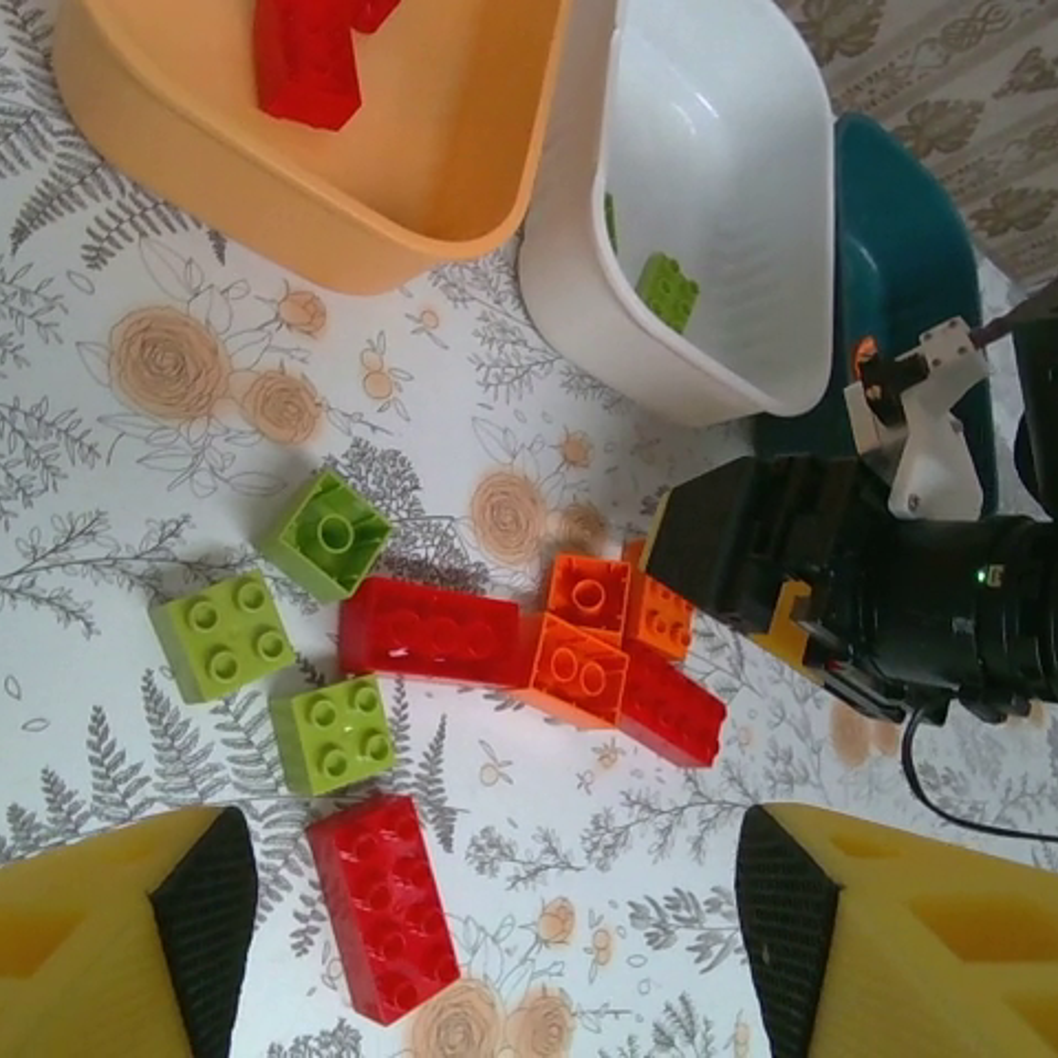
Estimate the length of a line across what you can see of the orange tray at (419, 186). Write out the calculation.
Actual size ≈ 15.2 cm
Opposite edges: (95, 146), (538, 146)
Size in the image = 538 - 95 = 443 px
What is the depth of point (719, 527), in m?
0.31
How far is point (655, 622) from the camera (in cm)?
37.2
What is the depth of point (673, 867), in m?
0.38
